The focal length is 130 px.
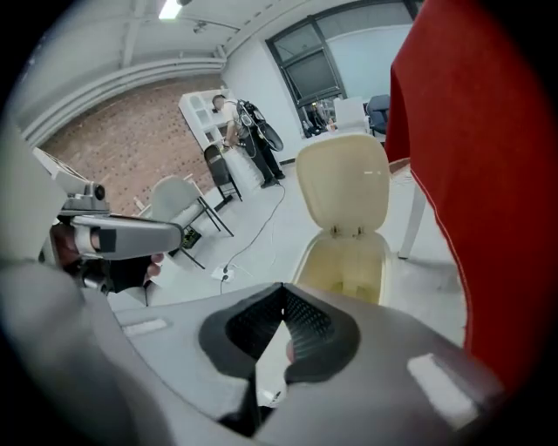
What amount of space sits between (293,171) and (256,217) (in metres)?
1.21

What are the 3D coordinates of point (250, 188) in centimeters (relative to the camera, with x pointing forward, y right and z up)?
(197.4, -49.0, 44.9)

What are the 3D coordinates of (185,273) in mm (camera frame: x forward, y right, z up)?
(1129, -1013, -582)

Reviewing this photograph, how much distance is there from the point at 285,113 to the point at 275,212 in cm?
198.3

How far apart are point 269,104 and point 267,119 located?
11.51 inches

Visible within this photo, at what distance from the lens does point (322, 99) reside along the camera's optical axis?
183.1cm

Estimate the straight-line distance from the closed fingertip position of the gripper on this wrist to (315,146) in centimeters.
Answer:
22.0

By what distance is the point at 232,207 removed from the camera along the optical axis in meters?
1.97

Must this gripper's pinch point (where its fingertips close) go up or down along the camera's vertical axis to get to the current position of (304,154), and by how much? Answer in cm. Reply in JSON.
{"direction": "up", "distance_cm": 17.2}

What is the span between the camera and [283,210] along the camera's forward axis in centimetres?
131.0

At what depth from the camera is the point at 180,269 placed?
47.98 inches

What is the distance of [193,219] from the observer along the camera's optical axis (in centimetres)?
105.0

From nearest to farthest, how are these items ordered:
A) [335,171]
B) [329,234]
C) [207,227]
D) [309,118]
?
[335,171] < [329,234] < [207,227] < [309,118]

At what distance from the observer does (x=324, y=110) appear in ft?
6.42

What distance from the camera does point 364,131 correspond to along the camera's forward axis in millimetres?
1364

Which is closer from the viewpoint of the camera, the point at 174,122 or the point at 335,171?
the point at 335,171

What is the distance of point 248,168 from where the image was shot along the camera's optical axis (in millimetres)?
1910

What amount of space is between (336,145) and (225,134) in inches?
105.22

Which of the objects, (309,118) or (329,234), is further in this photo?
(309,118)

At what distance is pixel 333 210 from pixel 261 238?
89.2 cm

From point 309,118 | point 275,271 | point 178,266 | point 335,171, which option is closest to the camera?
point 335,171

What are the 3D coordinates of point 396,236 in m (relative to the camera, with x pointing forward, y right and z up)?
(0.613, 0.655, -0.110)

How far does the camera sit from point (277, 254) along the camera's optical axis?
893mm

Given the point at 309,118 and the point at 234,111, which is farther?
the point at 309,118

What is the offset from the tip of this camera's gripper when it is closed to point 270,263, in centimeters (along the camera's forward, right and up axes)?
(74.9, -7.1, -25.8)

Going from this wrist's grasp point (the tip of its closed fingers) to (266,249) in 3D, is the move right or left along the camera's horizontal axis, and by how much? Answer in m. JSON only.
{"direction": "left", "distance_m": 0.115}

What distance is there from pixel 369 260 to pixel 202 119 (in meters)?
2.56
